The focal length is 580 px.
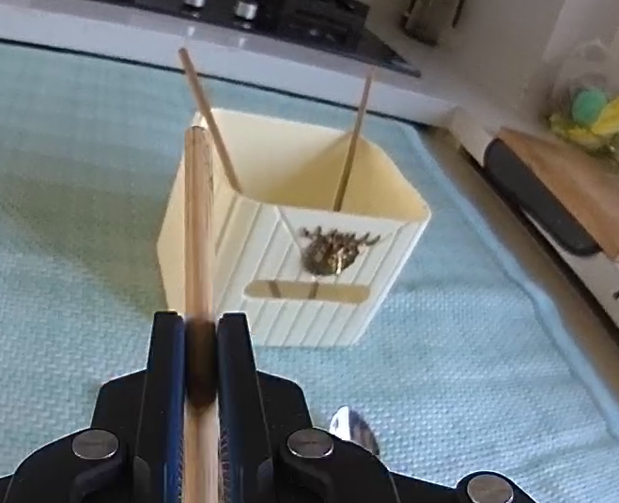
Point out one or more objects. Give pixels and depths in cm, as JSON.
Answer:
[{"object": "cream utensil holder", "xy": [293, 256], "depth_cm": 37.1}, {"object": "wooden chopstick", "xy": [196, 219], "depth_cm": 14.0}]

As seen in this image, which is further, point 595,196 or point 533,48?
point 533,48

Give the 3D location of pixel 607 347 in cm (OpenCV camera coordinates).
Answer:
(35.6, 12.0, 61.7)

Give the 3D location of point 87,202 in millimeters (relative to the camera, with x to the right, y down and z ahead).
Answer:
(-192, -41, 478)

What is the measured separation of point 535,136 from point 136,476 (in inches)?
36.92

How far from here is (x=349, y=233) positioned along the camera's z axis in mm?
372

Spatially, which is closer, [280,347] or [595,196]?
[280,347]

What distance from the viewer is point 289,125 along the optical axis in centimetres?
45.2

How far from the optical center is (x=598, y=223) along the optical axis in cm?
68.1

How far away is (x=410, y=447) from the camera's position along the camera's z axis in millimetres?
397

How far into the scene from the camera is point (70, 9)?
68.8 cm

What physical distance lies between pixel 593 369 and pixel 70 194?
0.552 metres

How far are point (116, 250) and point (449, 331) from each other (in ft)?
0.999

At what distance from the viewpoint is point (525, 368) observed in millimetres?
527

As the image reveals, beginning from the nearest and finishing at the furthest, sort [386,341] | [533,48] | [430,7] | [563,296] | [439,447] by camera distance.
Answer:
[439,447], [386,341], [563,296], [533,48], [430,7]

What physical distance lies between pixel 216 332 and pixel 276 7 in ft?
3.264

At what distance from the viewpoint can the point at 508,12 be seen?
113.3 centimetres

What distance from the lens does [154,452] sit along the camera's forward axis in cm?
7.6
